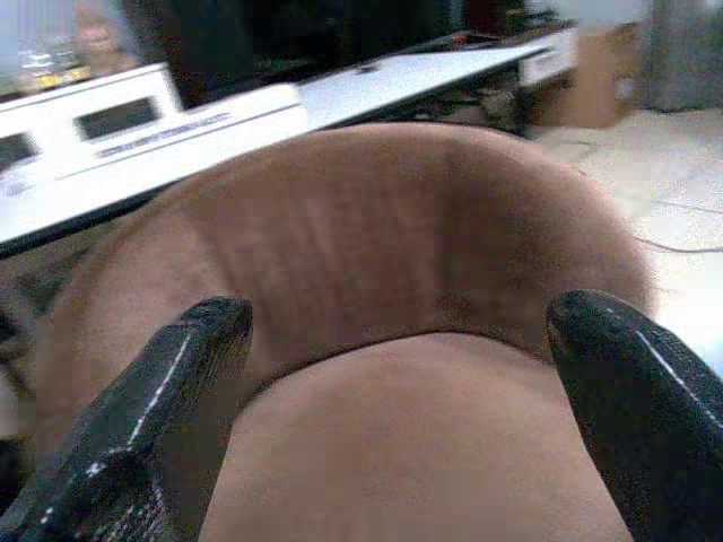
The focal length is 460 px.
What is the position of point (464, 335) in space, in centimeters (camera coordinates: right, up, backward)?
(17.8, -11.7, -81.8)

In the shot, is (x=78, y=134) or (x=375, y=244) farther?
(x=78, y=134)

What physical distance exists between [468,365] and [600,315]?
687 mm

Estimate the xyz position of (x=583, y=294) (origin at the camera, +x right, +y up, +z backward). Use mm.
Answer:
(45, -5, -94)

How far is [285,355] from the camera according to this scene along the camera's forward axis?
811mm

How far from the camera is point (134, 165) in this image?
1019 mm

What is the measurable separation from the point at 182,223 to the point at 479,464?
0.571 metres

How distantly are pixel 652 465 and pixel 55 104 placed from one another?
157.9 centimetres

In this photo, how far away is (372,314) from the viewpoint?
821 millimetres

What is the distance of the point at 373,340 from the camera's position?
0.840 meters

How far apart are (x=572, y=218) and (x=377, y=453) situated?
1.368 ft

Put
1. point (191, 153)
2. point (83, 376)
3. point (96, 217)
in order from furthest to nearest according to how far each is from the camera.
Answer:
point (191, 153) → point (96, 217) → point (83, 376)

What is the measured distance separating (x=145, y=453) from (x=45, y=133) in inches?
60.90

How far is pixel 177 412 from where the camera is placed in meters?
0.064

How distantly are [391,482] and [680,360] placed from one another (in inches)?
22.10

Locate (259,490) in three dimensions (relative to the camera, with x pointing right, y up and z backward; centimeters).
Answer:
(-13.9, -29.3, -61.1)

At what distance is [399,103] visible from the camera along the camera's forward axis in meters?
1.014

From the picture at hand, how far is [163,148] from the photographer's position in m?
1.120

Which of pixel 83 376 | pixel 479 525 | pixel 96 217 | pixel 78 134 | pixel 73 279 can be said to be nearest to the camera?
pixel 479 525

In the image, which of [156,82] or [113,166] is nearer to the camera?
[113,166]

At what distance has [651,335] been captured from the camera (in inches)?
2.88

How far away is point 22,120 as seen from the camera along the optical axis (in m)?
1.247

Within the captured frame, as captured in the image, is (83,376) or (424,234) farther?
(424,234)
